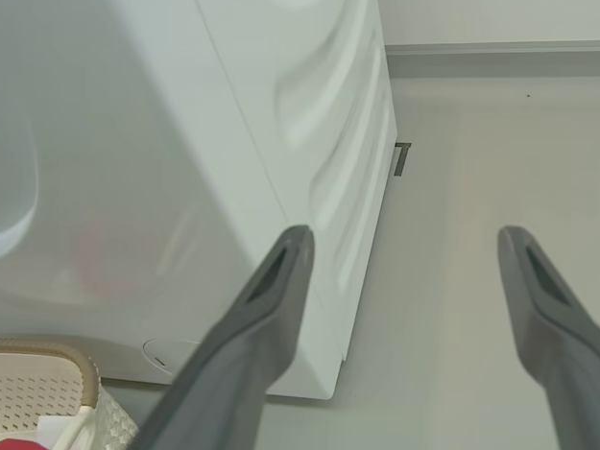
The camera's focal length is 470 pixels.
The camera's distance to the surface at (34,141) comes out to 28.9 cm.
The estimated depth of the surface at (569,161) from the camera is 68.3 cm.
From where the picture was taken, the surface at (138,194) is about 30.3 cm away.
